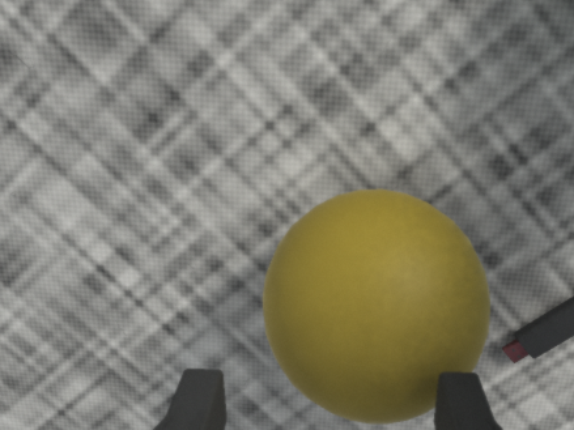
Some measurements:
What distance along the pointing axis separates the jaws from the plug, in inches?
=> about 2.3 inches
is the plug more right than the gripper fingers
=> yes
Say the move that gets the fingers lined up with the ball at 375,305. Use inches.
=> 0.4 inches right, then 0.8 inches up
